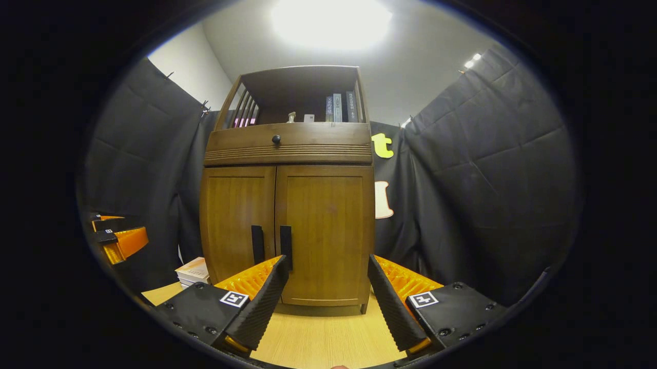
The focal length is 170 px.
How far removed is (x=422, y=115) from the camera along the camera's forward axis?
1.123 m

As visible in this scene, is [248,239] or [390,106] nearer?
[248,239]

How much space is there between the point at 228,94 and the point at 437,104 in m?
1.325

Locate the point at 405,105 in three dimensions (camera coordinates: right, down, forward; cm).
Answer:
(86.7, -107.8, 153.7)

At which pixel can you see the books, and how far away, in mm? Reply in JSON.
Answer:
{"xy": [337, 108], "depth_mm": 669}

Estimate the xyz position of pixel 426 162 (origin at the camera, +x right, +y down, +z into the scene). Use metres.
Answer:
(0.740, -0.223, 1.094)

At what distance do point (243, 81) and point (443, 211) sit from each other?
4.904ft

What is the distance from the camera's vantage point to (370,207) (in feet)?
1.471

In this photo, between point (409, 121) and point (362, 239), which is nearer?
point (362, 239)

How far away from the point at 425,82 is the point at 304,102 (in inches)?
65.30

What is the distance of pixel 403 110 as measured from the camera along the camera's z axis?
1.536 metres

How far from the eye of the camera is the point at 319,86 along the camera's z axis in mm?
712

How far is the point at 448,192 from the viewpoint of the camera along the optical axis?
846mm

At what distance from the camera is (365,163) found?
18.67 inches

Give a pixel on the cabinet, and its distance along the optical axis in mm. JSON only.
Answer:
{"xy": [287, 231], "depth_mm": 411}

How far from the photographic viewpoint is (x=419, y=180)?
118.2cm

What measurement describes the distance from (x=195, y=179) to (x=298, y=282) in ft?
3.583

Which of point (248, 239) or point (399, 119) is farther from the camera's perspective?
point (399, 119)

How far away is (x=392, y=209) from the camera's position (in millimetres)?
1292
